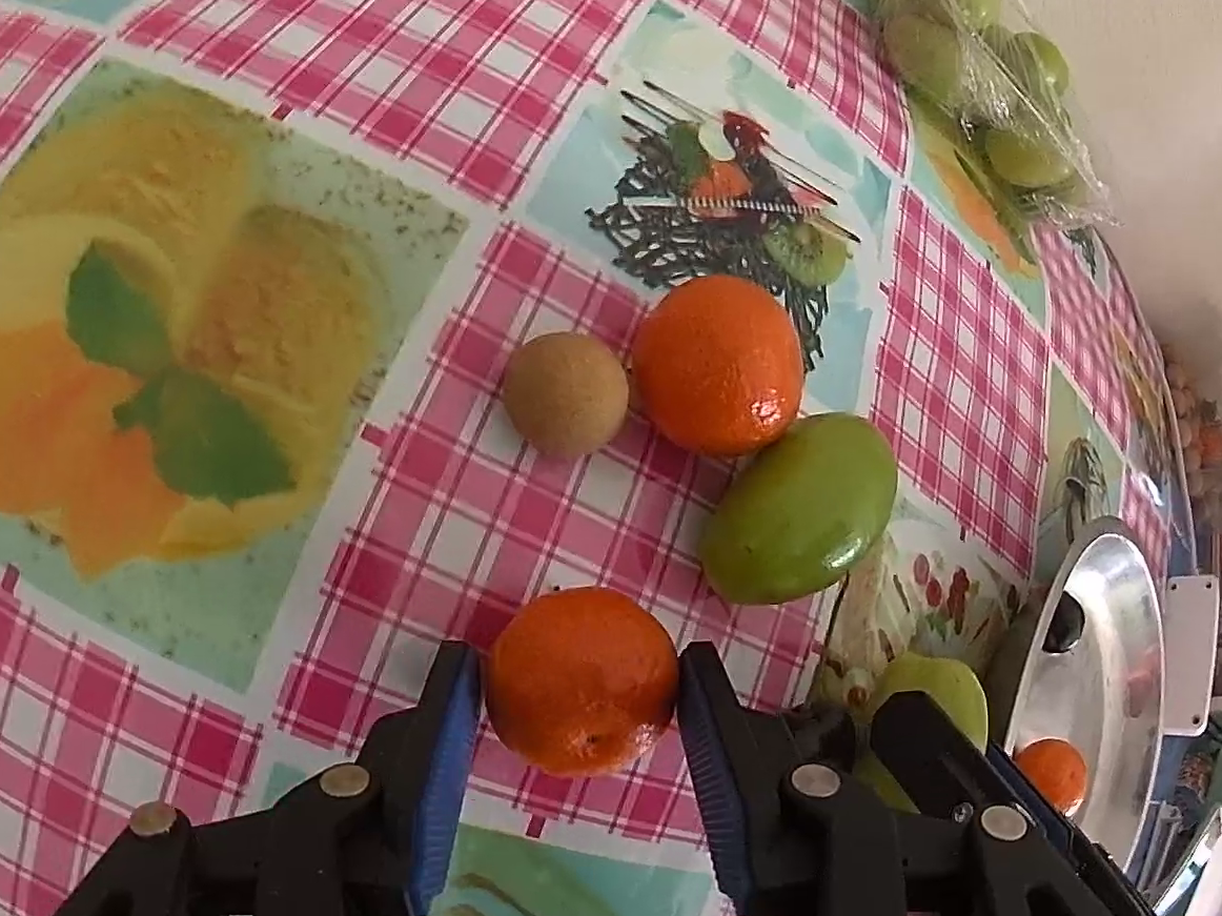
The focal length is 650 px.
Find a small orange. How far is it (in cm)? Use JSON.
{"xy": [578, 682], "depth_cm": 10.6}
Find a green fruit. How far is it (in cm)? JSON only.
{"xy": [800, 515], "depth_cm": 13.1}
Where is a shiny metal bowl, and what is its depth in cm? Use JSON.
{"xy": [1093, 691], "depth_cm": 24.7}
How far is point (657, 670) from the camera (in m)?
0.11
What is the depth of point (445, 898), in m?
0.12
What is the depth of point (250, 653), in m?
0.11
